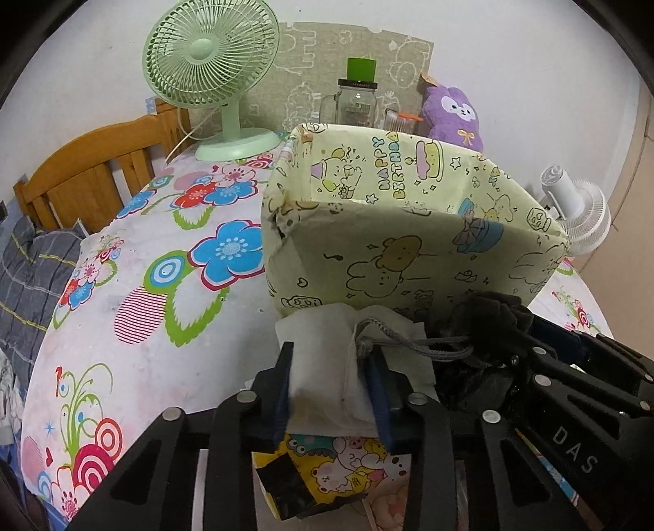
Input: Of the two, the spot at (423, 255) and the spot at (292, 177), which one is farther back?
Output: the spot at (292, 177)
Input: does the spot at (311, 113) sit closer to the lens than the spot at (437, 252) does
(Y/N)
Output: N
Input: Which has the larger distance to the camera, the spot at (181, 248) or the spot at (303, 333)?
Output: the spot at (181, 248)
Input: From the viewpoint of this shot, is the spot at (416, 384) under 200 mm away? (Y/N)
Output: Y
